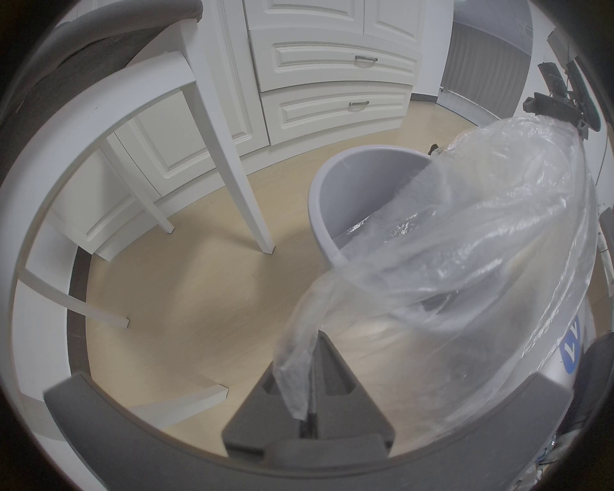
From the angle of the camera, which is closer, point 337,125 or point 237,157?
point 237,157

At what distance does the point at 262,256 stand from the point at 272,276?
0.059m

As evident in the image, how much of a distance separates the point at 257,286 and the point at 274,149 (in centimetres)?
47.4

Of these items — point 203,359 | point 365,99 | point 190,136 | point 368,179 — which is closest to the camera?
point 368,179

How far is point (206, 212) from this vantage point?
482 millimetres

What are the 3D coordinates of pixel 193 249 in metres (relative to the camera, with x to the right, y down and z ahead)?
(-0.319, 0.011, 0.413)

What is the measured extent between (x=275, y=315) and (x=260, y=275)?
0.099 m

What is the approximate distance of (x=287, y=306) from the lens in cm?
33.2

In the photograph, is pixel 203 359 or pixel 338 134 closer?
pixel 203 359

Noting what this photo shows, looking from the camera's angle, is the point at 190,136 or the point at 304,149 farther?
the point at 304,149

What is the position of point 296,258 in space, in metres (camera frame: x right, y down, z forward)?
(-0.024, 0.030, 0.385)

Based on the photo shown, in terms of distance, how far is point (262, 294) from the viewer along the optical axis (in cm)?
34.6

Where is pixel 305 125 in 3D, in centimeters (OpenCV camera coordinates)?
(-0.5, -42.7, 50.6)

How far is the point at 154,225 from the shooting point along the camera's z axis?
1.543 feet

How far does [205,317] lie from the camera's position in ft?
1.060

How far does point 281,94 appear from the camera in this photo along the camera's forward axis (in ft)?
1.260

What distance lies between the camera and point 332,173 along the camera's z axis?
17.6cm

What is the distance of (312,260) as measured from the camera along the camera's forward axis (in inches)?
15.06

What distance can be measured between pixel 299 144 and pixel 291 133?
73 mm

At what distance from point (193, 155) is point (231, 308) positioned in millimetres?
444

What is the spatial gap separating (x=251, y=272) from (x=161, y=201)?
1.362 ft

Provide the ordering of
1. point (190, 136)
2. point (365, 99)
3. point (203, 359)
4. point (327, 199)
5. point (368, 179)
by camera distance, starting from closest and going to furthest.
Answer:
point (327, 199)
point (368, 179)
point (203, 359)
point (190, 136)
point (365, 99)

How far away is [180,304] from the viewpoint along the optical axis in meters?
0.336
